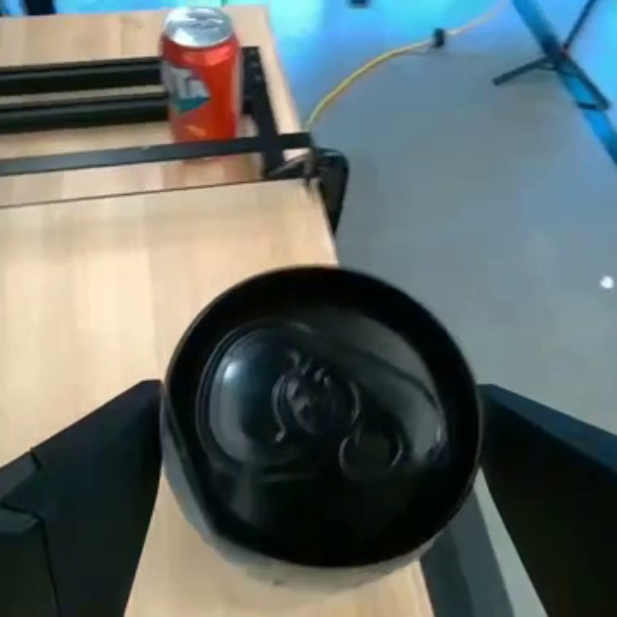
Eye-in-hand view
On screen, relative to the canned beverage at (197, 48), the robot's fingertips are lower.
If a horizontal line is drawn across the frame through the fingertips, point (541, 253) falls above it.
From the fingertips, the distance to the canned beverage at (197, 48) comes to 39 centimetres.
